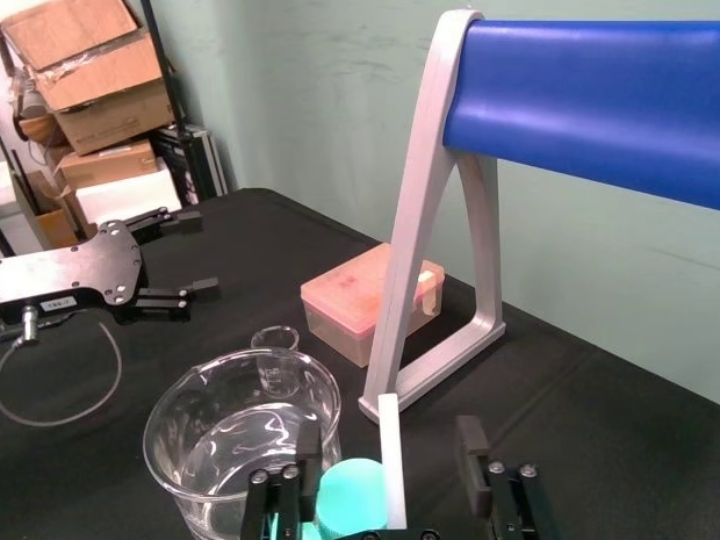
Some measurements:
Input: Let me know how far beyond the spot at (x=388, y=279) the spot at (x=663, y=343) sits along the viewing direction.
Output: 320 millimeters
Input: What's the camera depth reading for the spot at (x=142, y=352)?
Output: 451 millimeters
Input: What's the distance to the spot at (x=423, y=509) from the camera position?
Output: 296 millimeters
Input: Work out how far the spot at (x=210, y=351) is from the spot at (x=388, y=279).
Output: 223 millimeters
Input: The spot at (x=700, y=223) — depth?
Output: 538 millimeters
